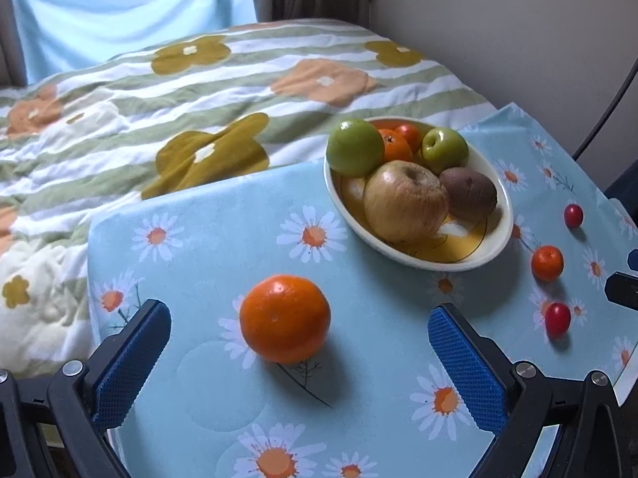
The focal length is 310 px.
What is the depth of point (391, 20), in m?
1.172
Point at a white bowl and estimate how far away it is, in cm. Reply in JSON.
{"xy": [493, 254], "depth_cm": 22.5}
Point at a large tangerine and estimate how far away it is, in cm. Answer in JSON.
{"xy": [284, 318], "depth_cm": 17.9}
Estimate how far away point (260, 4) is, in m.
1.177
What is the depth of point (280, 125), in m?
0.627
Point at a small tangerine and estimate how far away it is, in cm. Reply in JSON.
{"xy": [547, 263], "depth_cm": 23.4}
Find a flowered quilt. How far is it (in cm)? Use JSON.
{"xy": [103, 135], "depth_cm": 63.8}
